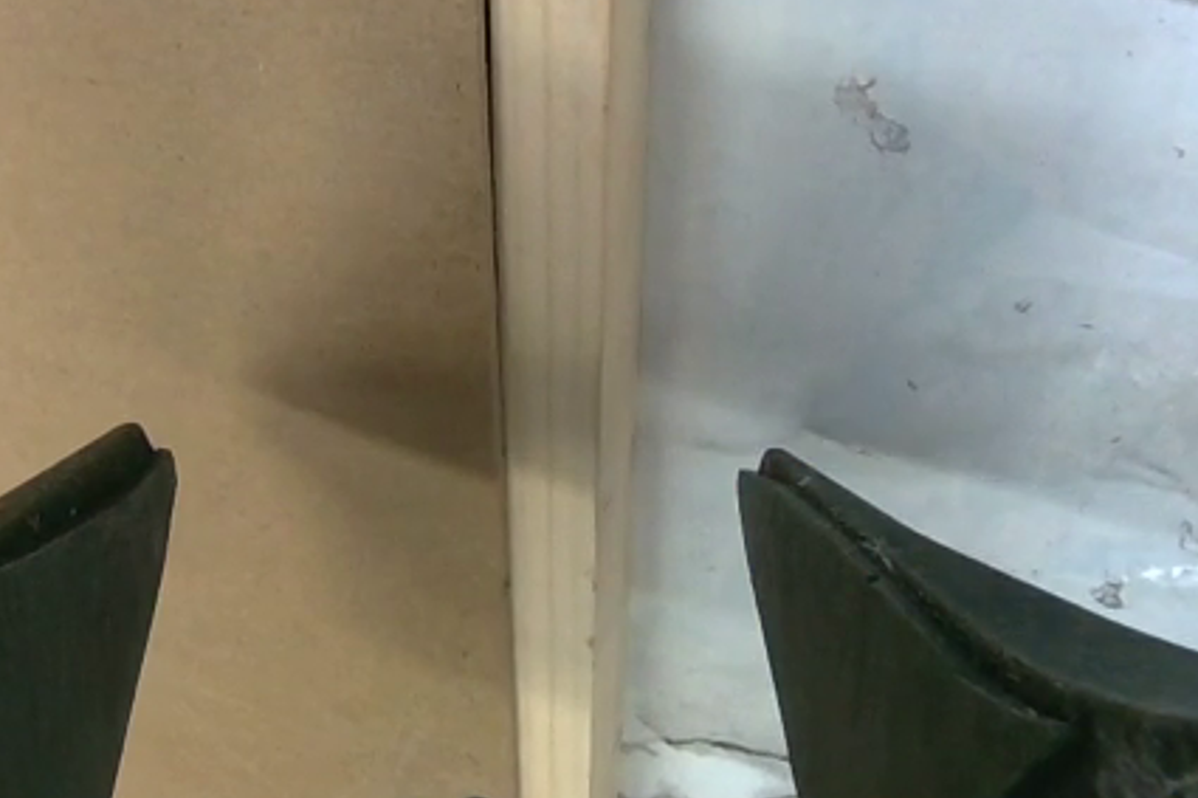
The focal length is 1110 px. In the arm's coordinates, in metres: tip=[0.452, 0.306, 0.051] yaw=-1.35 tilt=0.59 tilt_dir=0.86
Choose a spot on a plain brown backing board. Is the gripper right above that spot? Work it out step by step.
Plain brown backing board: pixel (38, 12)
Spot straight below the gripper: (493, 423)
Gap right in the image ≈ -0.073 m
Gap up in the image ≈ 0.056 m
Image right, in the arm's axes = (cos(yaw), sin(yaw)) = (cos(-1.35), sin(-1.35)) = (0.219, -0.976)
Image up, in the arm's axes = (-sin(yaw), cos(yaw)) = (0.976, 0.219)
Move = gap right × image right + gap up × image up = -0.073 × (0.219, -0.976) + 0.056 × (0.976, 0.219) = (0.039, 0.084) m
New position = tip + move = (0.452, 0.306) + (0.039, 0.084) = (0.491, 0.390) m
Distance to move = √(0.039² + 0.084²) = 0.093 m
Lined up (within 0.02 m)? 0.093 ≥ 0.02, so no
